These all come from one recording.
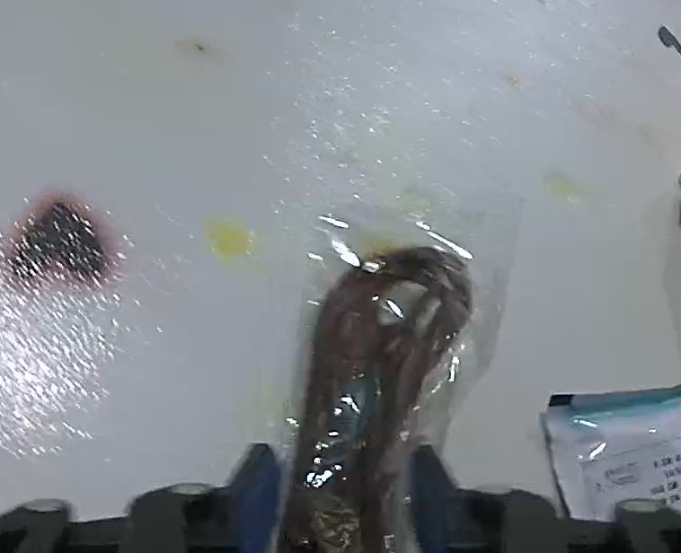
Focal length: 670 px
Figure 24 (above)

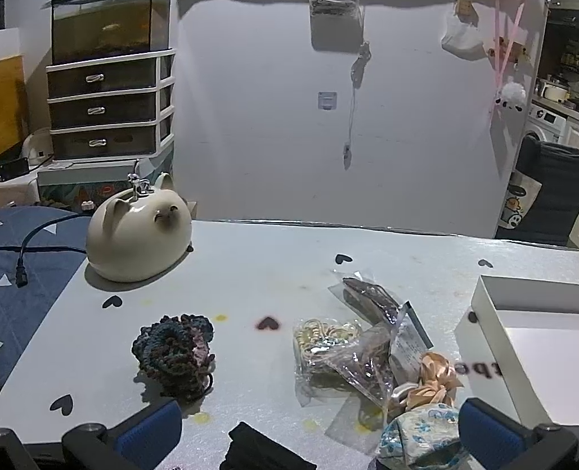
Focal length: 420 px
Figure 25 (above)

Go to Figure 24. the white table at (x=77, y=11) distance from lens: 8.4 inches
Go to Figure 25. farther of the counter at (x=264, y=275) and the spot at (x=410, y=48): The spot at (x=410, y=48)
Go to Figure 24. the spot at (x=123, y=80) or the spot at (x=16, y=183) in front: The spot at (x=16, y=183)
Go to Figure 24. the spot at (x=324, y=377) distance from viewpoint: 6.6 inches
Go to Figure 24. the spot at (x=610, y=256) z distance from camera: 10.6 inches
